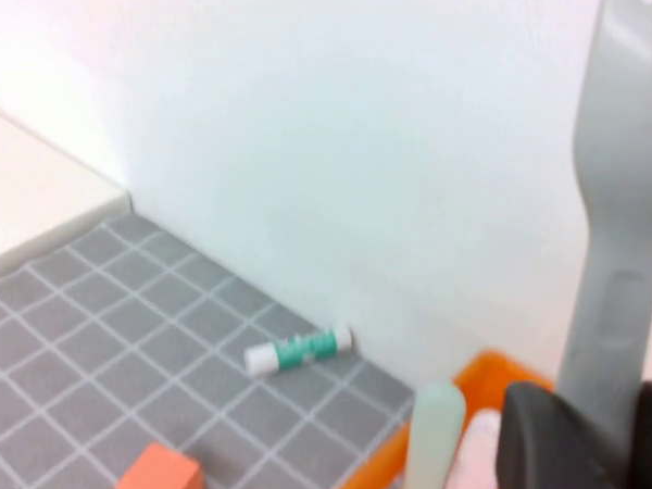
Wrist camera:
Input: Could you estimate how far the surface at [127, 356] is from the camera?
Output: ~492mm
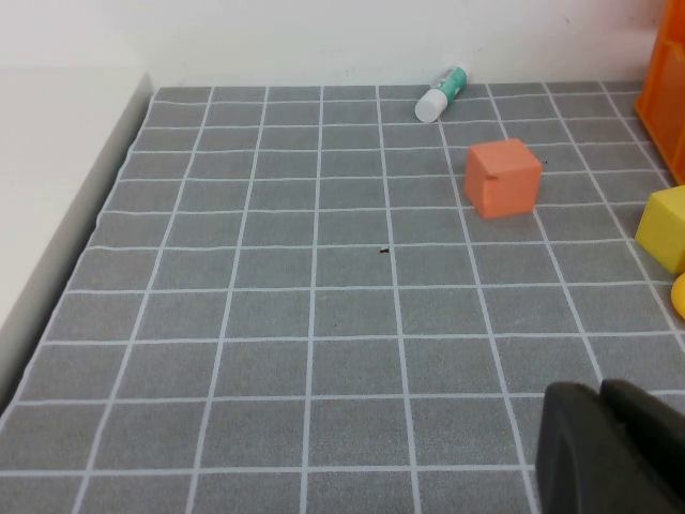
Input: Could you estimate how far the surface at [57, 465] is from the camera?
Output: ~299mm
